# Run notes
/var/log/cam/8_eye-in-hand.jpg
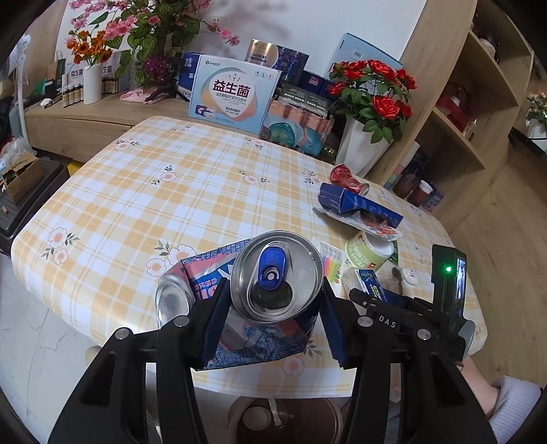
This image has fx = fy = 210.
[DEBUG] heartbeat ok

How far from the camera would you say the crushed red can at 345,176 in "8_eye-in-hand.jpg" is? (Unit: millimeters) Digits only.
517
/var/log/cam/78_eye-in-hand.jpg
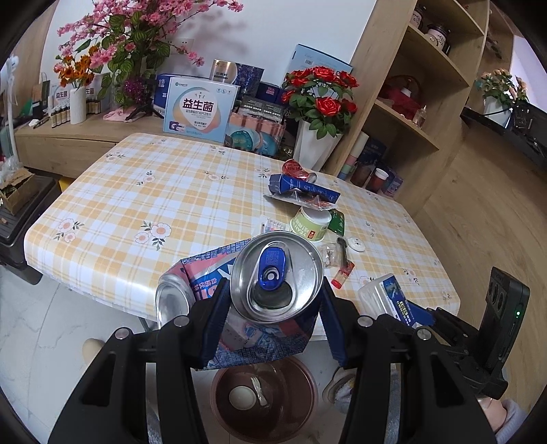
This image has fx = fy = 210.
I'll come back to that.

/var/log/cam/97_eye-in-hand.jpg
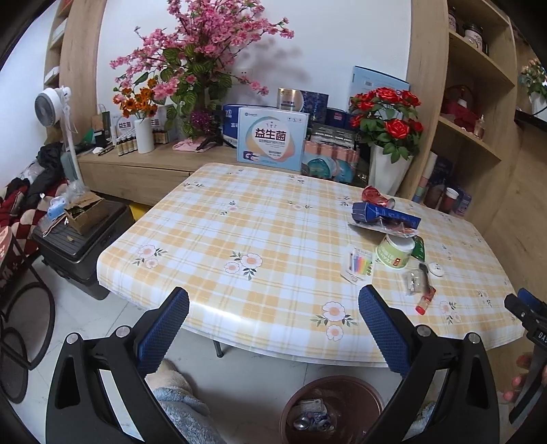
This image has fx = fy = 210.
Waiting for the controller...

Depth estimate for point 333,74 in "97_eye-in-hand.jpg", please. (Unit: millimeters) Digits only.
783
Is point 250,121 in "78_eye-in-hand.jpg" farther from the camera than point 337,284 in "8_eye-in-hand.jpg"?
yes
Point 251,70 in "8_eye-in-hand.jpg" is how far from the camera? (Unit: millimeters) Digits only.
515
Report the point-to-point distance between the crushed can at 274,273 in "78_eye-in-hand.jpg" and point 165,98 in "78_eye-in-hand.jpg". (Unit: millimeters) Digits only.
1039
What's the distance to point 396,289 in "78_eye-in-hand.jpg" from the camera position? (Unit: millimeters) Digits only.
200
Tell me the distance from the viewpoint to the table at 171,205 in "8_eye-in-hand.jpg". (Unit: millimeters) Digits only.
310
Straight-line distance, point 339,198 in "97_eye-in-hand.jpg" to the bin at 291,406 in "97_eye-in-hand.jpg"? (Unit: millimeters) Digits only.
582
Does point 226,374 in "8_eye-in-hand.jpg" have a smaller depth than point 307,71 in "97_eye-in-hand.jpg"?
yes
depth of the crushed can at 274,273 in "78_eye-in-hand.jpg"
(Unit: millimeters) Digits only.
111
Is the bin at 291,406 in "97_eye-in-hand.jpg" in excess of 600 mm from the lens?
no
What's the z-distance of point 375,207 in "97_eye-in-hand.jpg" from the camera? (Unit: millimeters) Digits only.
414
